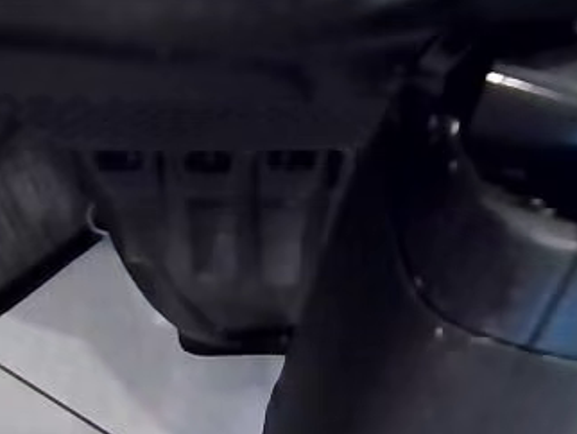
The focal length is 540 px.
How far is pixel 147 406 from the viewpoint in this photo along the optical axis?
828mm

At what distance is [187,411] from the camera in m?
0.818

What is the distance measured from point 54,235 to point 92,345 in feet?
0.970

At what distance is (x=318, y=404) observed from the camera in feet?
0.194

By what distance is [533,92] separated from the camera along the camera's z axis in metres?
0.049

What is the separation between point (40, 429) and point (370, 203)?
912mm

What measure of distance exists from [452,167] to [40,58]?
3.9 cm

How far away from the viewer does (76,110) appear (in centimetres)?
7.1

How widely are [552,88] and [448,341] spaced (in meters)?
0.023

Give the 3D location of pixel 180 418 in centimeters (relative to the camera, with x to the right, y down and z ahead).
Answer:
(-16.9, 31.0, 80.9)

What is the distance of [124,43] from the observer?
0.171 feet

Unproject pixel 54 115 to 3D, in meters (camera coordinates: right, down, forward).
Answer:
(-0.030, -0.013, 0.075)

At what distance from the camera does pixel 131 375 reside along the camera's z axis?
876 millimetres

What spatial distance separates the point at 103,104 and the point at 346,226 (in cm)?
3.6

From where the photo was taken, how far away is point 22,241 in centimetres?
105.7

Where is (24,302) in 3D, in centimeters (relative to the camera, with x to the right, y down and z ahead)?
(-49.1, 15.9, 101.2)

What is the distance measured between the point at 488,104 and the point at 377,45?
0.012m

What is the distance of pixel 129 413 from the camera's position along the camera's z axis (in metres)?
0.817
